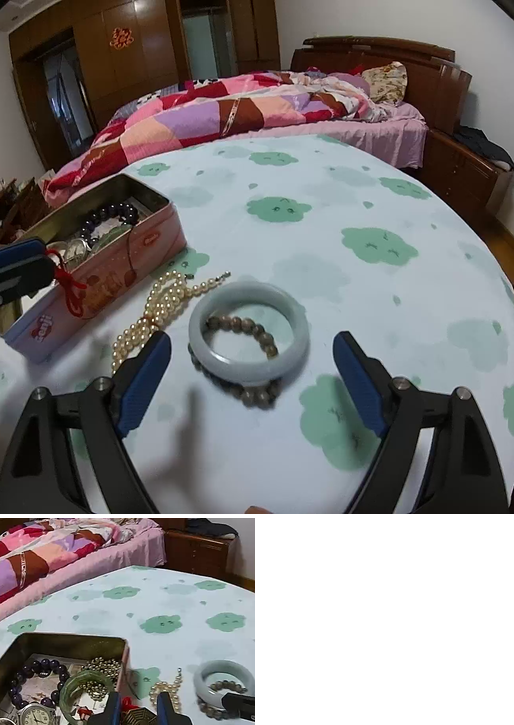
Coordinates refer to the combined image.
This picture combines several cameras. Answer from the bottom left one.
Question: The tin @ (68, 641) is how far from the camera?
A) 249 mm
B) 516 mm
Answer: A

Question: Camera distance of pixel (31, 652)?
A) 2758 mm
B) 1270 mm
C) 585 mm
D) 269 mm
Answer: D

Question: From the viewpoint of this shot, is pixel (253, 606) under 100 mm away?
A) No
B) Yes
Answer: A

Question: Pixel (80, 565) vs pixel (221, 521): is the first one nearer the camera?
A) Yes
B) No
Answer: A

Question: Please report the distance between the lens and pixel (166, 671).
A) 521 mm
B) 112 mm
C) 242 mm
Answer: C

